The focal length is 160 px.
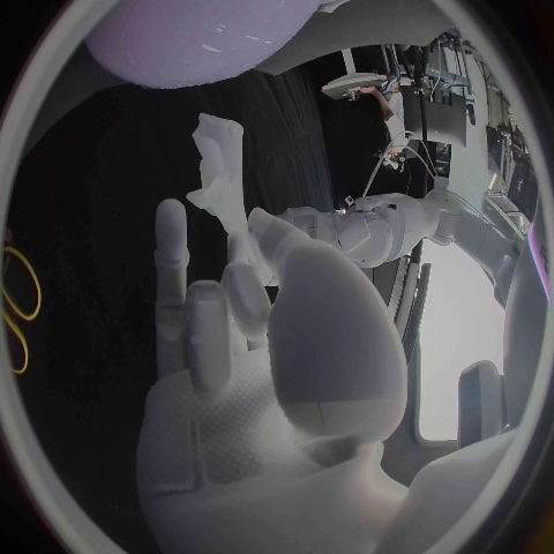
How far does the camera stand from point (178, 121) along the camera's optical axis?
433mm

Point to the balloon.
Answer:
[196, 36]

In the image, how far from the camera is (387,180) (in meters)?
1.926

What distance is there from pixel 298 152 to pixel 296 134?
6.37 inches

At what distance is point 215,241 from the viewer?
0.704m

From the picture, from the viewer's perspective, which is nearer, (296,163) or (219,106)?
(219,106)

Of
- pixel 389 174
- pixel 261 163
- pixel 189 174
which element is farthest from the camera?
pixel 389 174

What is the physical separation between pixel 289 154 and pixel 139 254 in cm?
131.6

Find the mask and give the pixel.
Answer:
[217,163]

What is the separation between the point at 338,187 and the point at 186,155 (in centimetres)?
258.7

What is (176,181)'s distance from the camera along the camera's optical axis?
1.603ft

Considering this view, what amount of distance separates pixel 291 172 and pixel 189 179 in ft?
3.344

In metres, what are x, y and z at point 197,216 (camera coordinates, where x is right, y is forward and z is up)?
(-0.325, 0.613, 0.209)

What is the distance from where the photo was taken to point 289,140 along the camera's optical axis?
3.999 ft

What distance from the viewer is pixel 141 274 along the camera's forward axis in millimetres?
422

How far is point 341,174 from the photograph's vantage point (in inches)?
89.45

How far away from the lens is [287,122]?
3.859 feet

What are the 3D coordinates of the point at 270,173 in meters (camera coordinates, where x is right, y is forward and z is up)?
(-0.015, 1.043, 0.601)

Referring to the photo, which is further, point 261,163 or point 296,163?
point 296,163
